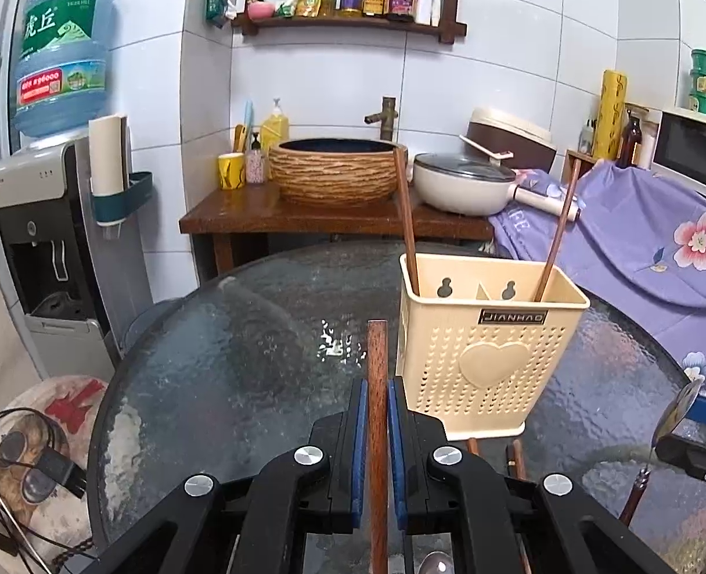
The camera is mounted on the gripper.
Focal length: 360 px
Query: Depth-wise, which is further back, the point at [255, 277] or the point at [579, 225]?
Result: The more distant is the point at [579, 225].
Query: Not the pixel distance, the real one: how far is the point at [377, 379] from the point at [579, 225]? Answer in centimetres.
Result: Roughly 88.0cm.
Query: How far off is the point at [452, 201] from whoever took this picture? Answer in centimetres.
Result: About 84.9cm.
